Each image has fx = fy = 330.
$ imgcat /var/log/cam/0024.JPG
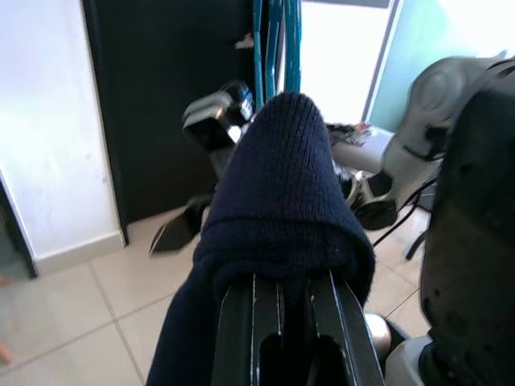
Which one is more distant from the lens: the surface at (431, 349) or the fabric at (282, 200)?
surface at (431, 349)
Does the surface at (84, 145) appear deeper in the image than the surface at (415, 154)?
Yes
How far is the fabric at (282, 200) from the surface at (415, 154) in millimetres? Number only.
356
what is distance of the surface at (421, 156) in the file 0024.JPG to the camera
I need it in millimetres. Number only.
383
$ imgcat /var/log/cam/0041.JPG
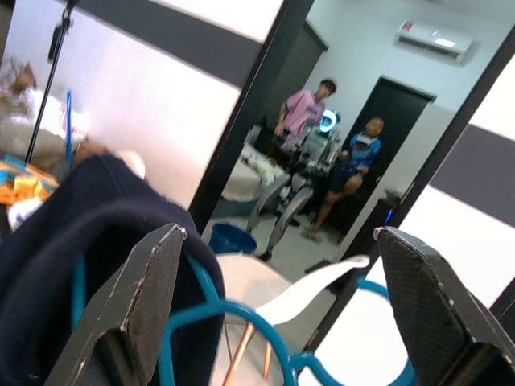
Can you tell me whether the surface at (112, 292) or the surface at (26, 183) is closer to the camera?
surface at (112, 292)
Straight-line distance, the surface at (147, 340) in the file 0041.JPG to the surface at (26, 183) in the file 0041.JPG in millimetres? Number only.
865
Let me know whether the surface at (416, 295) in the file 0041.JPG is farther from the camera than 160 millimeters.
No
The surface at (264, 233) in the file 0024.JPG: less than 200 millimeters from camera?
Yes
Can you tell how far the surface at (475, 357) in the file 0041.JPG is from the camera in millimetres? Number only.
65
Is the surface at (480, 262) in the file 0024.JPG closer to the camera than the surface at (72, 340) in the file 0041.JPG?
No
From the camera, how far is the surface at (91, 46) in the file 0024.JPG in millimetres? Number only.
1061
